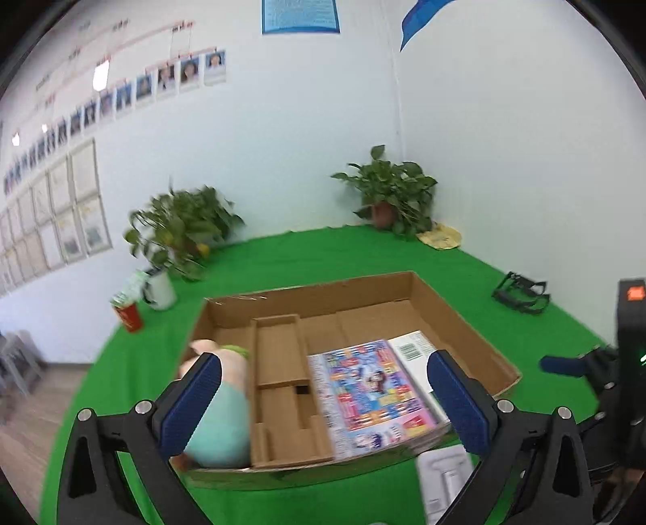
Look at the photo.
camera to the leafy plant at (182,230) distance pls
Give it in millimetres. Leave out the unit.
789
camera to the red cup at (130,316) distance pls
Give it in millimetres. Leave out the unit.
486
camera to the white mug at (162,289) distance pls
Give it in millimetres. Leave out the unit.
584
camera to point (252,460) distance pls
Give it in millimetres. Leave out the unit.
193
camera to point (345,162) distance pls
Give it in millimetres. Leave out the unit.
1093
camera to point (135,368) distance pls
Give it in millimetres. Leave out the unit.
389
